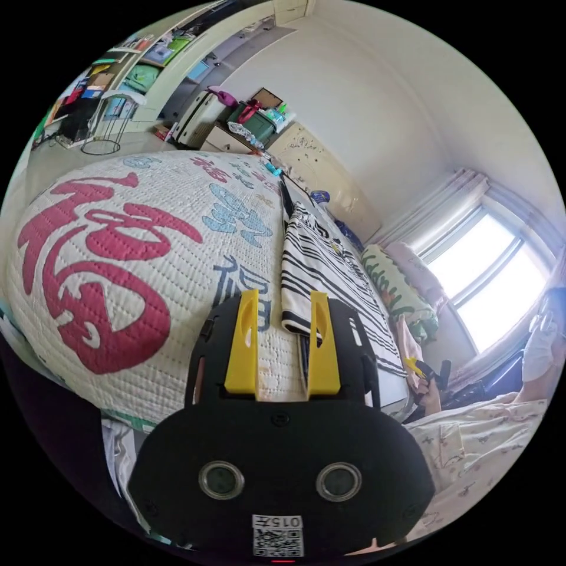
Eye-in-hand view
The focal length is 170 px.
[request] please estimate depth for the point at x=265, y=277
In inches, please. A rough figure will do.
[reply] 12in
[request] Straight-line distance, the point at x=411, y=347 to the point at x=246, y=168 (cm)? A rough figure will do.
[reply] 150cm
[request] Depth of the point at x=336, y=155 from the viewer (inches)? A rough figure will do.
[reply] 88in
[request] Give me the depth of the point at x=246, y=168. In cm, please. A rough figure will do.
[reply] 80cm
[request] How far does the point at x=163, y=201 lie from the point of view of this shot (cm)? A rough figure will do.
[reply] 19cm
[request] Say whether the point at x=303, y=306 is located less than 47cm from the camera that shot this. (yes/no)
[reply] yes
